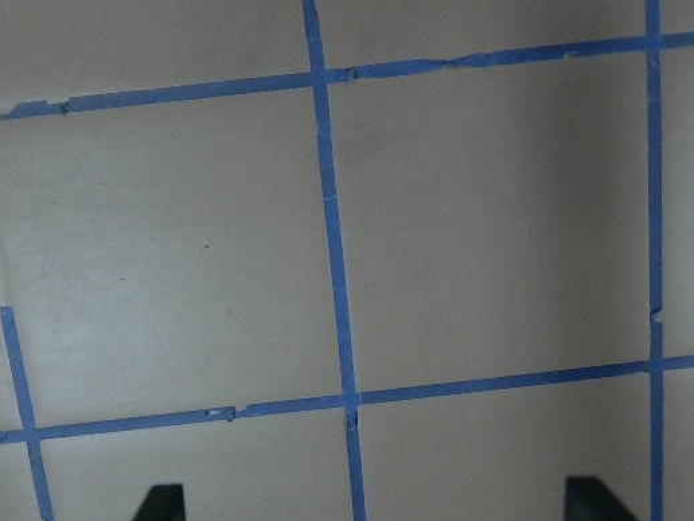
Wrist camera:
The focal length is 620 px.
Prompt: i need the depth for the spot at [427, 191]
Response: 459 mm.

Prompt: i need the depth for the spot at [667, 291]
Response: 483 mm.

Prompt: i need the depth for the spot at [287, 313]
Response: 468 mm.

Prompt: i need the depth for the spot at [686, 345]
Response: 492 mm.

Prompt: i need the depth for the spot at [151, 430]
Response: 477 mm.

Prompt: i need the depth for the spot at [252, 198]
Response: 452 mm.

